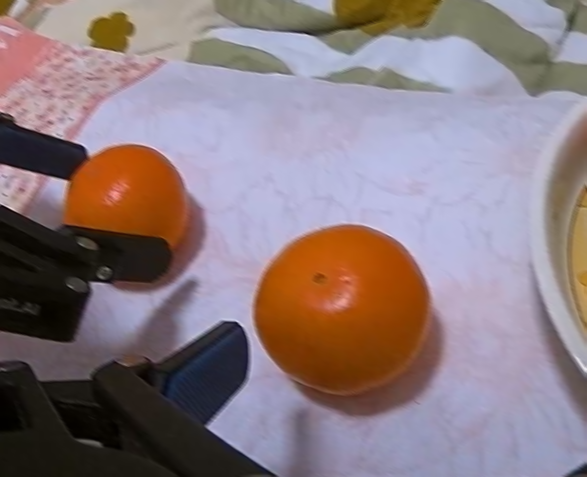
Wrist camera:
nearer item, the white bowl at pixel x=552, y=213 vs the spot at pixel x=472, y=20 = white bowl at pixel x=552, y=213
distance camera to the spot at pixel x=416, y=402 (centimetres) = 19.2
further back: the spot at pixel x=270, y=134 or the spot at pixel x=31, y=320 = spot at pixel x=270, y=134
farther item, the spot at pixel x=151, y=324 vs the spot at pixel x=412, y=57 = spot at pixel x=412, y=57
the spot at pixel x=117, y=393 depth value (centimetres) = 8.7
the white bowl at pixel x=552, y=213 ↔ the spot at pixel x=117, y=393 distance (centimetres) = 16.7
